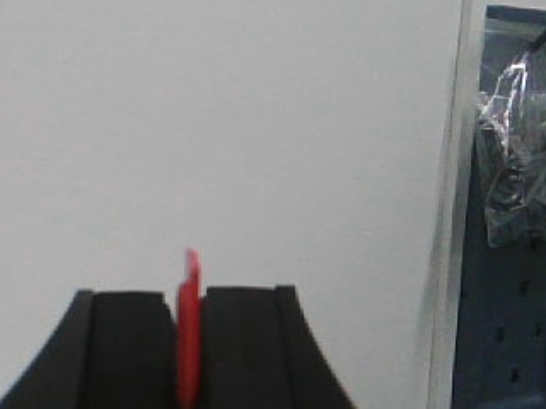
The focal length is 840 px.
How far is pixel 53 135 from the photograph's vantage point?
0.778 metres

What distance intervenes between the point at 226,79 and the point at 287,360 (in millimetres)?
788

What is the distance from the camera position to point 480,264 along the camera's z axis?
110.1 cm

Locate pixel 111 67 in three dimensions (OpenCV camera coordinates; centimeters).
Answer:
(-15.6, -13.3, 79.8)

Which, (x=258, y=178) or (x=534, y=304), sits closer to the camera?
(x=258, y=178)

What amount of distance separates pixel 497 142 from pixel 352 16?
23.5 cm

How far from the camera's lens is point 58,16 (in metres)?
0.759

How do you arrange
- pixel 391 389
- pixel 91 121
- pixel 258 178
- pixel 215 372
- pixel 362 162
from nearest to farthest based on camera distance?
pixel 215 372 < pixel 91 121 < pixel 258 178 < pixel 362 162 < pixel 391 389

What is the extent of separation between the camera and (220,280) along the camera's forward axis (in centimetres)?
92.8

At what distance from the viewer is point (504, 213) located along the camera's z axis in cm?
102.0

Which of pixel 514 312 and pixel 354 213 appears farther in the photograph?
pixel 514 312

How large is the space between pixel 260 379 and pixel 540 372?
1.187 metres

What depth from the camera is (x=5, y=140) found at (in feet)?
2.470

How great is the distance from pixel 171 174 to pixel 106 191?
73mm

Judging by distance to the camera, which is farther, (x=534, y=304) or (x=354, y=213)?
(x=534, y=304)

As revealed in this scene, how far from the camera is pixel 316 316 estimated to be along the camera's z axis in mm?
1008

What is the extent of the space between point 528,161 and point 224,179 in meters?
0.380

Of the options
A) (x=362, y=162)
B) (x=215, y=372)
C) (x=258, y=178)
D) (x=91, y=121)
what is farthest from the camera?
(x=362, y=162)

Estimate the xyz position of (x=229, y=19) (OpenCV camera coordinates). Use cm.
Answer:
(-4.4, -19.2, 86.3)

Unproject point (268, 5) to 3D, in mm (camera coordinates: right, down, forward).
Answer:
(-4, -212, 887)

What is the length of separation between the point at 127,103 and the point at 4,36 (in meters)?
0.138

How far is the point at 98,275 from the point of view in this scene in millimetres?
833

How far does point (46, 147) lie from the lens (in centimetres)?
77.6
